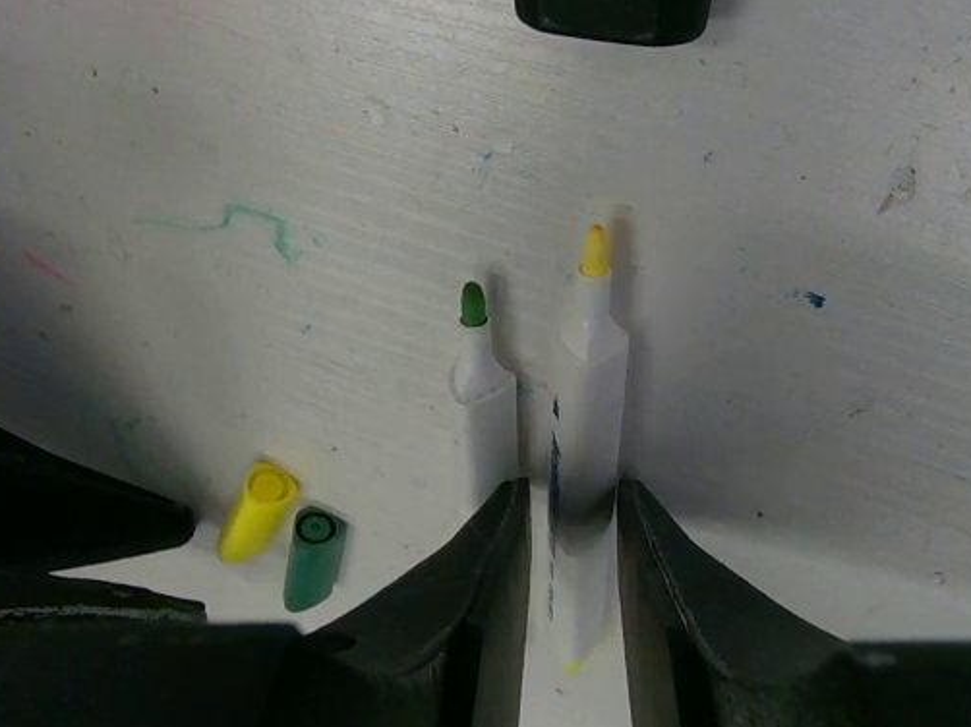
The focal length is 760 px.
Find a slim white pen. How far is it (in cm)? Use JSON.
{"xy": [482, 385], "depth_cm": 13.8}
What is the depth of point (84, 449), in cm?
19.8
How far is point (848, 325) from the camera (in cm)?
11.5
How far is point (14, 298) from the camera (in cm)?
17.1
